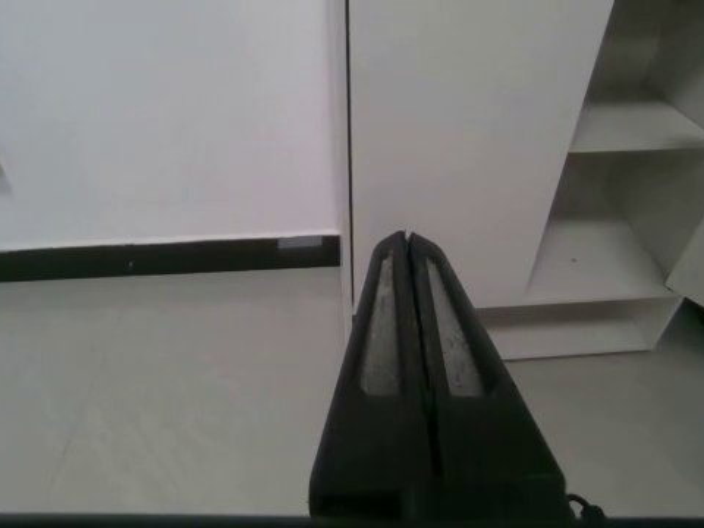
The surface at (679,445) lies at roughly 745 mm from the camera.
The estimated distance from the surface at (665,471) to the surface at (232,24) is 959 mm.
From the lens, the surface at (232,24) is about 734 mm away.
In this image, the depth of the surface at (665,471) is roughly 711 mm.
